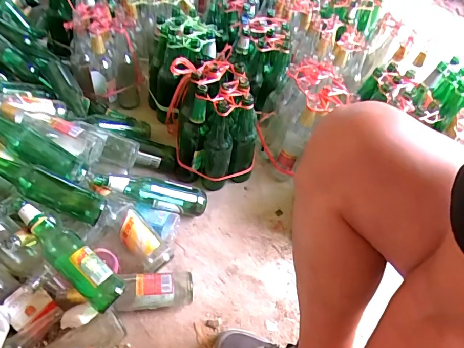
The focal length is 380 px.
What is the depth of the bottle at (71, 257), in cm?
70.8
